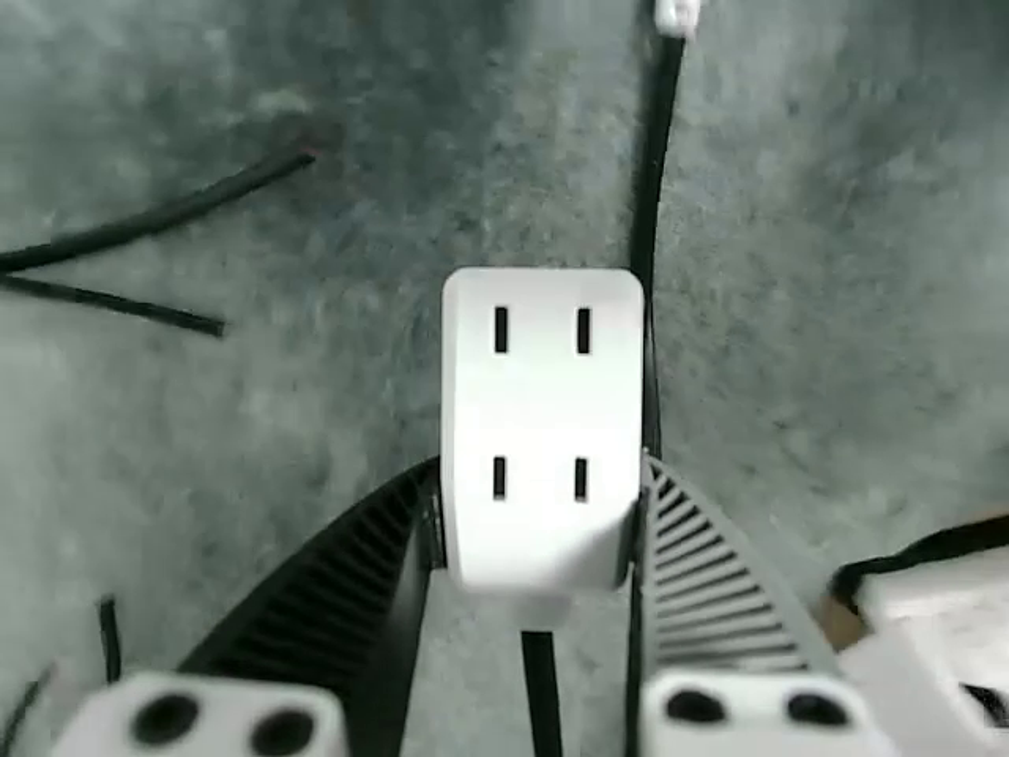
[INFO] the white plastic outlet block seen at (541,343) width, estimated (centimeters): 3.3
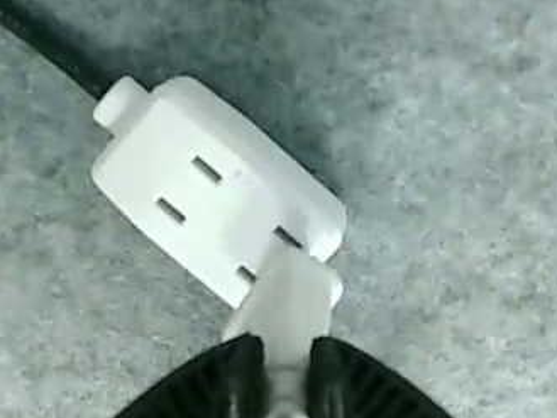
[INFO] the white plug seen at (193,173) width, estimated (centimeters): 3.2
